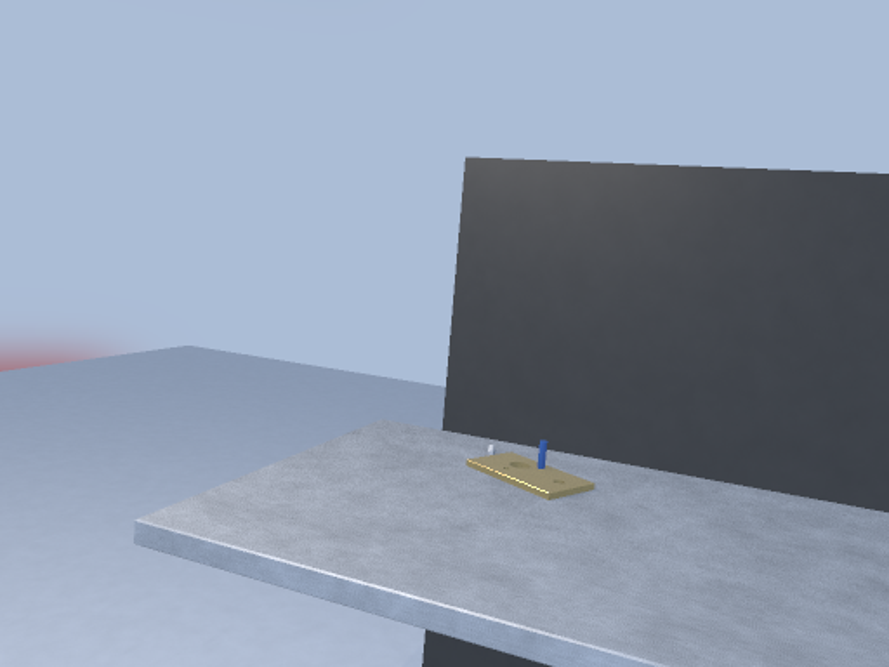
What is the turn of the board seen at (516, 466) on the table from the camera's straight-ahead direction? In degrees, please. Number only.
41
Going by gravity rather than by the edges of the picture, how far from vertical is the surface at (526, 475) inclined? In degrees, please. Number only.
84
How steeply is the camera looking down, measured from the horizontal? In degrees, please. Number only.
7
